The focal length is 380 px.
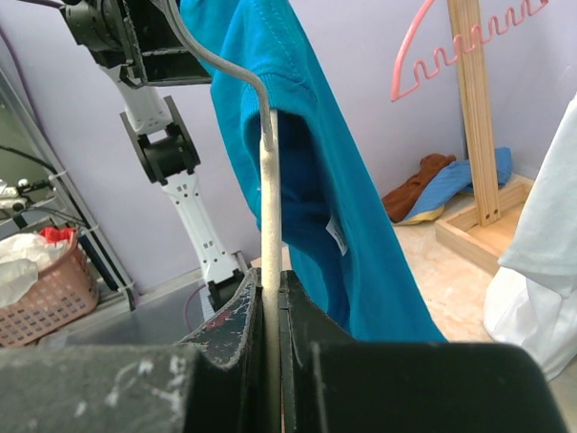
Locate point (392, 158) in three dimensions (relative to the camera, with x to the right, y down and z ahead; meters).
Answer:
(0.284, -0.158, 1.027)

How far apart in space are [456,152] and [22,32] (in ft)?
3.50

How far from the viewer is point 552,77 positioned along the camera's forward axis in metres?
0.81

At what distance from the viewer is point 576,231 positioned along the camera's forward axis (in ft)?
0.97

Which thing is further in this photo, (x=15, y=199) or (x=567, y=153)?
(x=15, y=199)

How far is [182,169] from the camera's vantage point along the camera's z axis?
0.61 metres

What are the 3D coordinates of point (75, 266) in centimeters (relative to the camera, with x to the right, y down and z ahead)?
(-52.8, 12.4, 91.4)

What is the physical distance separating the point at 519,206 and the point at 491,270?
23.6 cm

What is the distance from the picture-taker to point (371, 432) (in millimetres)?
29

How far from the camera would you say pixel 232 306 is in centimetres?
9.9

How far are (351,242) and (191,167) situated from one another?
0.49 m

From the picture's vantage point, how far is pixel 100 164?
32.35 inches

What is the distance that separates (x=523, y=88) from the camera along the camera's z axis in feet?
2.89

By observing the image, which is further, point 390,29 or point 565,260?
point 390,29

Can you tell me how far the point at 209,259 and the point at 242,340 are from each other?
570 mm

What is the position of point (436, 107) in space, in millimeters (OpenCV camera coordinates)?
(395, -292, 1002)

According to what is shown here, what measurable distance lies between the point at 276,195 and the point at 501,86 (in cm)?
101.5

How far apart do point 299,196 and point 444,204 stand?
785 mm

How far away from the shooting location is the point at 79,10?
1.107ft

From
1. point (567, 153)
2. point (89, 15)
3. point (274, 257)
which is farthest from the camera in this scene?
point (89, 15)

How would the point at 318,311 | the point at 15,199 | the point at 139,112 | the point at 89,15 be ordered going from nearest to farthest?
1. the point at 318,311
2. the point at 89,15
3. the point at 139,112
4. the point at 15,199

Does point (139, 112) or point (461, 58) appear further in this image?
point (461, 58)

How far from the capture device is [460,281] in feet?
2.27
